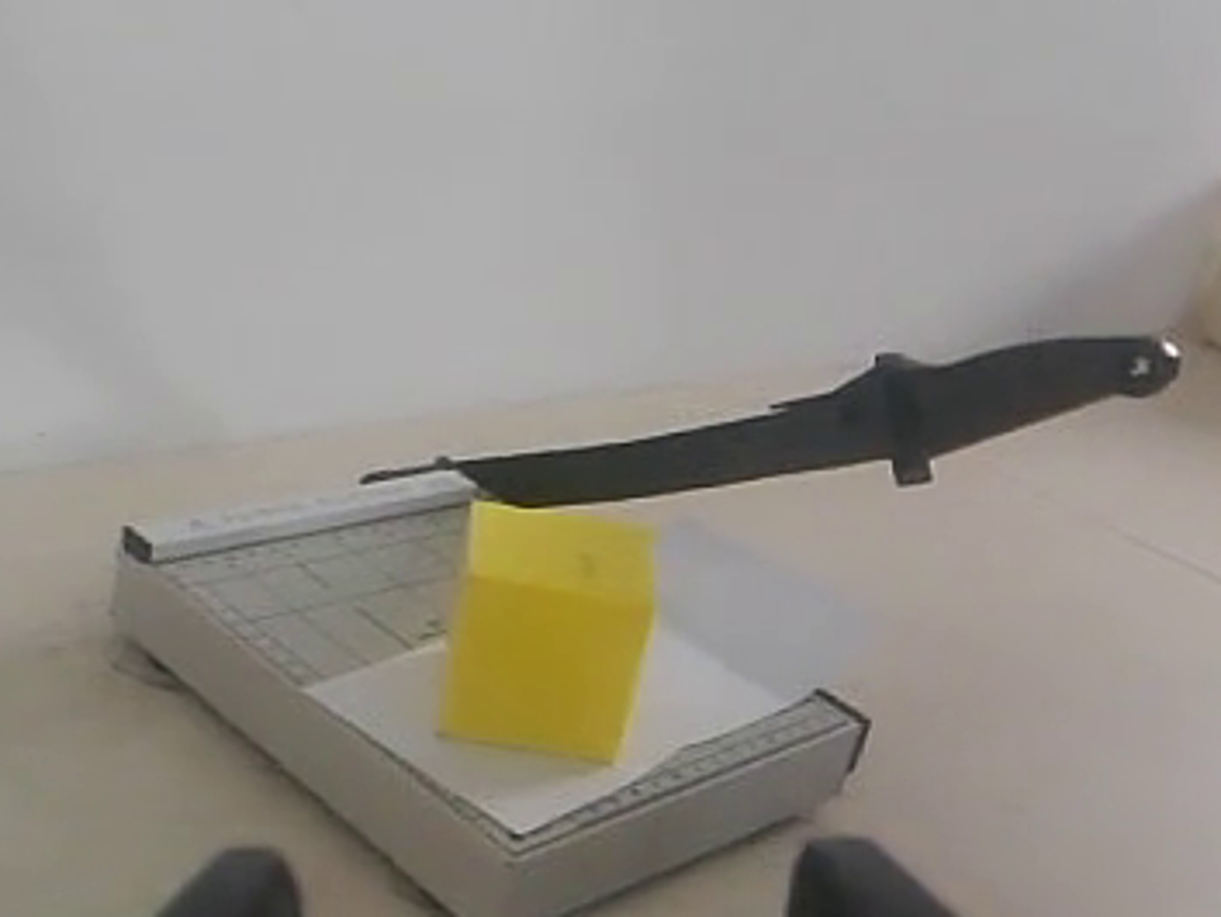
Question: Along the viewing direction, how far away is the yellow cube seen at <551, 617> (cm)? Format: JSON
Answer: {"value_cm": 52.3}

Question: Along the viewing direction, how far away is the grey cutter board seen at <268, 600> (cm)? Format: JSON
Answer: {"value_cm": 60.2}

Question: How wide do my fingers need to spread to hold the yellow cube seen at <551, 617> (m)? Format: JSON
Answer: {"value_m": 0.061}

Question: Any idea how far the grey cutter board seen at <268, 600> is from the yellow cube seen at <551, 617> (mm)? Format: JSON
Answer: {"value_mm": 129}

